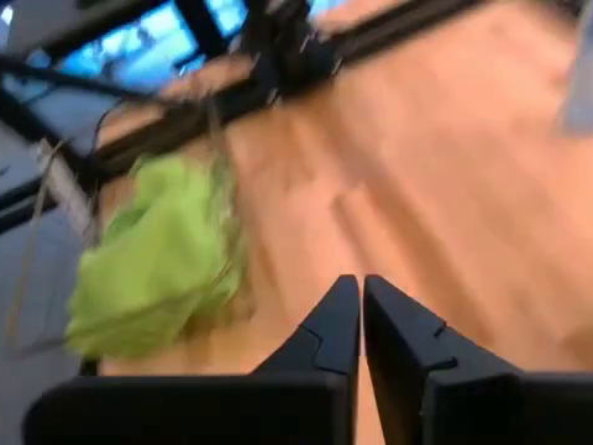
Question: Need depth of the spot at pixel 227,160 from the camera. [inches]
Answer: 23.4 inches

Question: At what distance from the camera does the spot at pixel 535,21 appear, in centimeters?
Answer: 54.5 centimeters

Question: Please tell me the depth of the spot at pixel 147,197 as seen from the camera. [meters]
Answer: 0.411 meters

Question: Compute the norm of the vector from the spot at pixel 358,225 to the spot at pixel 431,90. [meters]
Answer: 0.229 meters

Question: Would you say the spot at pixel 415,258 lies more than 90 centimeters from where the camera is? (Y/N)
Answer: N

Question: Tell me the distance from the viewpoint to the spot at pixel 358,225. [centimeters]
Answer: 46.2 centimeters

